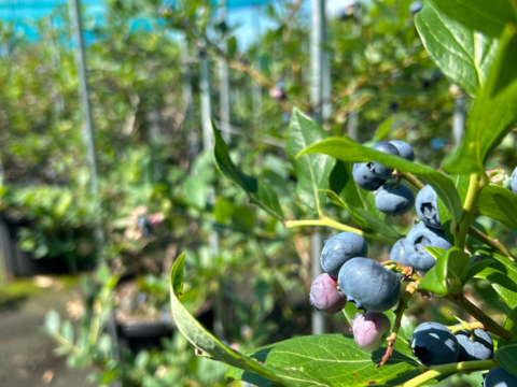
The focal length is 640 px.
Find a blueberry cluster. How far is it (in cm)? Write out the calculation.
Position in the image: (357, 288)
Edge pixels: (332, 237), (382, 342)
Size in the image = √((382 − 332)² + (342 − 237)²) = 116 px
Physical size ≈ 3.0 cm
Depth = focal length × physical size ÷ size in the image = 640 × 3.0 ÷ 116 = 16.6 cm
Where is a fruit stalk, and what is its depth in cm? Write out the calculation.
Position in the image: (397, 324)
Edge pixels: (381, 366), (411, 283)
Size in the image = √((411 − 381)² + (366 − 283)²) = 88 px
Physical size ≈ 2.2 cm
Depth = focal length × physical size ÷ size in the image = 640 × 2.2 ÷ 88 = 16.0 cm
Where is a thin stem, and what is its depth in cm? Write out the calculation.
Position in the image: (338, 227)
Edge pixels: (285, 221), (393, 241)
Size in the image = √((393 − 285)² + (241 − 221)²) = 110 px
Physical size ≈ 3.7 cm
Depth = focal length × physical size ÷ size in the image = 640 × 3.7 ÷ 110 = 21.5 cm
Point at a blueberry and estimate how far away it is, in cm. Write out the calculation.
Position in the image: (369, 285)
Edge pixels: (341, 268), (397, 301)
Size in the image = √((397 − 341)² + (301 − 268)²) = 65 px
Physical size ≈ 1.6 cm
Depth = focal length × physical size ÷ size in the image = 640 × 1.6 ÷ 65 = 15.8 cm
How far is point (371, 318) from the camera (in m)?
0.168
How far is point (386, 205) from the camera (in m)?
0.196
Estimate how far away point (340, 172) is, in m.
0.215
